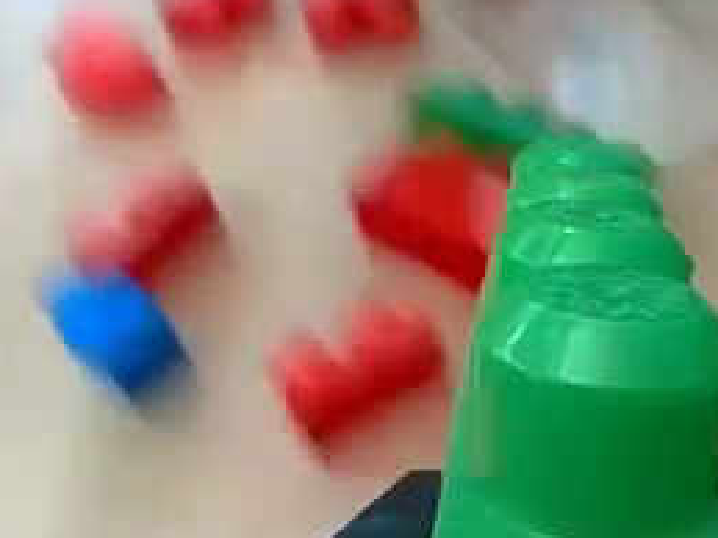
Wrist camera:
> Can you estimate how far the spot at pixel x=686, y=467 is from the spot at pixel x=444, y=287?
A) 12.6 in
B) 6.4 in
A)
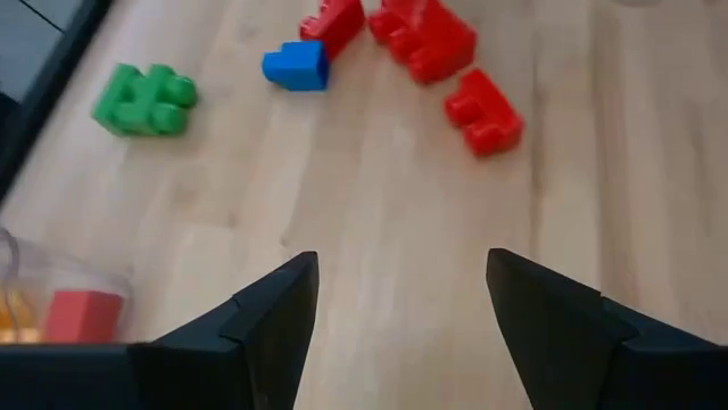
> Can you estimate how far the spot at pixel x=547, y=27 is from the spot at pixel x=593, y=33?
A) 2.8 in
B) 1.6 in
B)
